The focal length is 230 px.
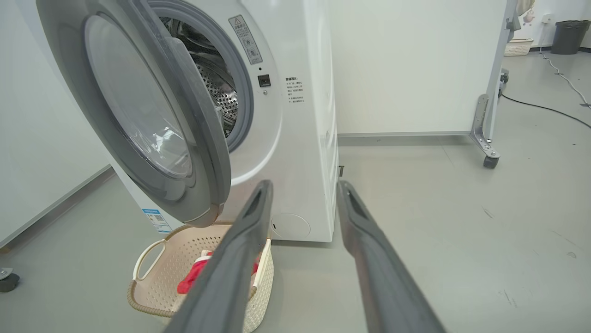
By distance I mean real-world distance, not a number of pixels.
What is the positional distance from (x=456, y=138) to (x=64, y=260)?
1601mm

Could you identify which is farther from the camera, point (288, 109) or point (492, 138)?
point (492, 138)

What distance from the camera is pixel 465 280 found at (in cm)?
49.5

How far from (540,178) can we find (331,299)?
816mm

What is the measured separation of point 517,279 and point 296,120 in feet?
1.973

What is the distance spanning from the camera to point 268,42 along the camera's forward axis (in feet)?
1.185

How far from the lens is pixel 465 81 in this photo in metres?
0.810

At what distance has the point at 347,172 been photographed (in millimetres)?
924

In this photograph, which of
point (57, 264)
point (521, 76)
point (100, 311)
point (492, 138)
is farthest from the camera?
point (521, 76)

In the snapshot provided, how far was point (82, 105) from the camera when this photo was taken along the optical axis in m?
0.463

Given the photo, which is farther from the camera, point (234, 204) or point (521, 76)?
point (521, 76)

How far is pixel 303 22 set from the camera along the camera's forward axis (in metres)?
0.338

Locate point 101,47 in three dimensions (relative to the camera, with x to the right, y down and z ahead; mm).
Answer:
(-366, -224, 421)

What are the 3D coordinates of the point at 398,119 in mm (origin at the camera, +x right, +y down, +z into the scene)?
(444, -192, 952)

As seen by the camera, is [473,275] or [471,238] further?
[471,238]

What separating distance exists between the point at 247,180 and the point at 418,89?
2.469 feet

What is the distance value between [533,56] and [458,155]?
2175mm

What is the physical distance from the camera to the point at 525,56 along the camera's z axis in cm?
203.4

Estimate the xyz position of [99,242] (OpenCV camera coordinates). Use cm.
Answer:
(-68.3, 27.4, 78.4)

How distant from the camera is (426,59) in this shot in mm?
803

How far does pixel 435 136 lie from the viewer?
104.8 cm

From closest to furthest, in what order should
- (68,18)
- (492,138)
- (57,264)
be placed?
(68,18) < (57,264) < (492,138)

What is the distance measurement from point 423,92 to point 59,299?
1368 millimetres
